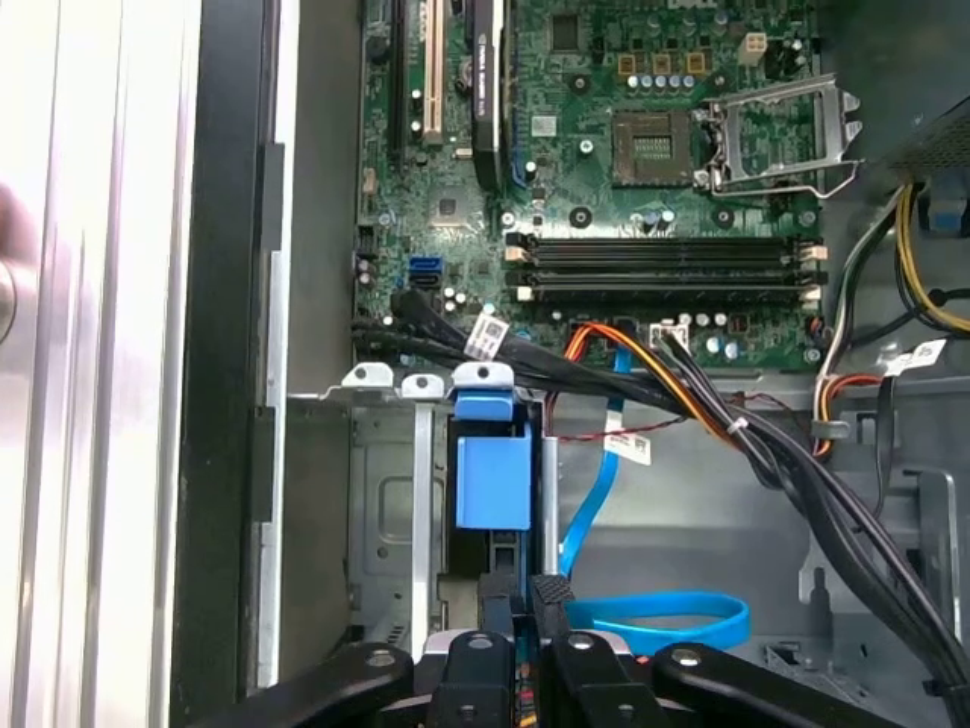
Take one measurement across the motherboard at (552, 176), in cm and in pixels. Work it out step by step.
True span ≈ 23.3 cm
Edges: (360, 169), (813, 186)
Span in pixels = √((813 - 360)² + (186 - 169)²) = 453 px
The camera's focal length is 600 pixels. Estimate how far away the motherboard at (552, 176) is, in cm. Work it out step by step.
Distance = focal length × true span / span in pixels = 600 × 23.3 / 453 = 30.9 cm
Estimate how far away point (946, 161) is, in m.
0.274
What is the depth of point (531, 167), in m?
0.312
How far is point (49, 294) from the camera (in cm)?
35.4
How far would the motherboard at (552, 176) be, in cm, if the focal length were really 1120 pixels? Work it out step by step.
Distance = focal length × true span / span in pixels = 1120 × 23.3 / 453 = 57.6 cm
